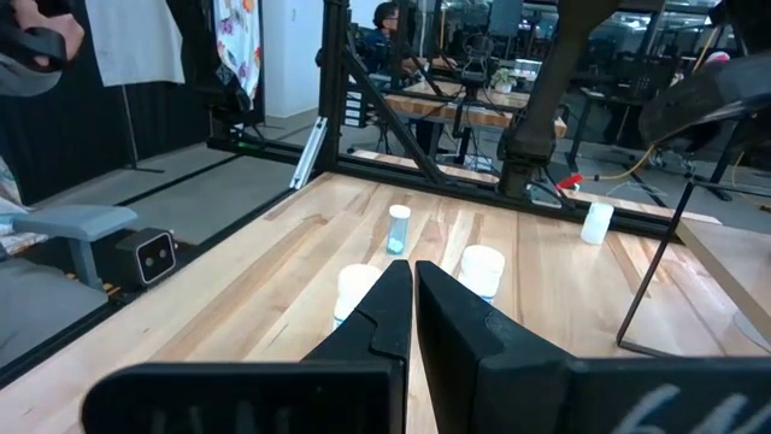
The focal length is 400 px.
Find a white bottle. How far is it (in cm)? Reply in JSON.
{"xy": [483, 261], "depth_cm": 37.0}
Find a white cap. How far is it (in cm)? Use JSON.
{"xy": [400, 211], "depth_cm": 51.7}
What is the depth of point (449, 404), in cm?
7.3
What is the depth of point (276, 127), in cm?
406.9
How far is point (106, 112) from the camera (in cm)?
282.7
